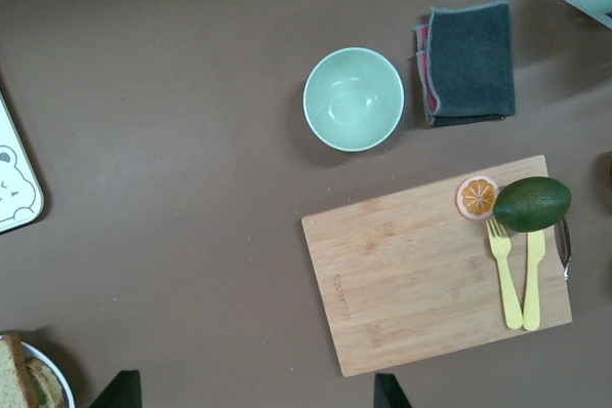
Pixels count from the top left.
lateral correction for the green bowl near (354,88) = right
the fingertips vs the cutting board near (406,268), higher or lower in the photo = lower
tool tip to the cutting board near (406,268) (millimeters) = 414
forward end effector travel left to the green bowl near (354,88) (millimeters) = 366
